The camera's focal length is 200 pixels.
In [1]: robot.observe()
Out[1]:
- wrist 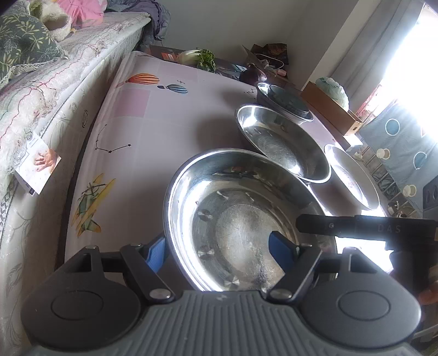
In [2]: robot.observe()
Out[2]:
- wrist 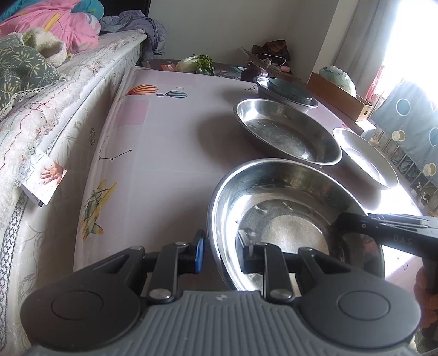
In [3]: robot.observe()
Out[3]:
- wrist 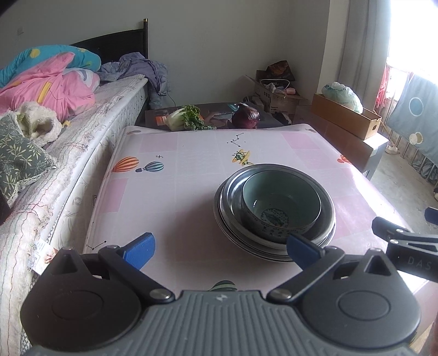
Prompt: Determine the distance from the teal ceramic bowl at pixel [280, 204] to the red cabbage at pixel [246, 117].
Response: About 45.6 centimetres.

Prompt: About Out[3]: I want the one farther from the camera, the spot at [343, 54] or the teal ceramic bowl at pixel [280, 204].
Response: The spot at [343, 54].

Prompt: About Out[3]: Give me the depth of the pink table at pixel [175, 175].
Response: About 42.0 centimetres.

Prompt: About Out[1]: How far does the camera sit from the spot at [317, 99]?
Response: About 105.9 centimetres.

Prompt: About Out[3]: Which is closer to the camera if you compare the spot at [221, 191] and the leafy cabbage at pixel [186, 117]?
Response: The spot at [221, 191].

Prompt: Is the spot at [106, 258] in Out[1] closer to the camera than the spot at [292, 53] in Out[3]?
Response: Yes.

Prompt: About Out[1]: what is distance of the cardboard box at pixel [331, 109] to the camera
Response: About 100.8 centimetres.

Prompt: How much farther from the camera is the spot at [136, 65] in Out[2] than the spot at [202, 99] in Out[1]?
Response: 76.8 centimetres.

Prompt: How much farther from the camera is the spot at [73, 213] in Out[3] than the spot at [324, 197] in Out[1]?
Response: 5.1 centimetres.

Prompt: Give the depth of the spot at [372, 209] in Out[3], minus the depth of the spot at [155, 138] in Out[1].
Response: 10.7 centimetres.

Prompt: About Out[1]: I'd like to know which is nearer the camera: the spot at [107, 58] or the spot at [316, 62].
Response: The spot at [107, 58].

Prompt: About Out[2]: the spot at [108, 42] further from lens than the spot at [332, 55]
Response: No.

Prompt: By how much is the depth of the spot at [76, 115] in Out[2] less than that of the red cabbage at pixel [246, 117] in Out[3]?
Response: 36.6 centimetres.

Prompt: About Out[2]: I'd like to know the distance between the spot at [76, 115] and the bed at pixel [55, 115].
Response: About 14.9 centimetres.

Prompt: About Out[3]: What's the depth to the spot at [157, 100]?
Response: About 164.0 centimetres.

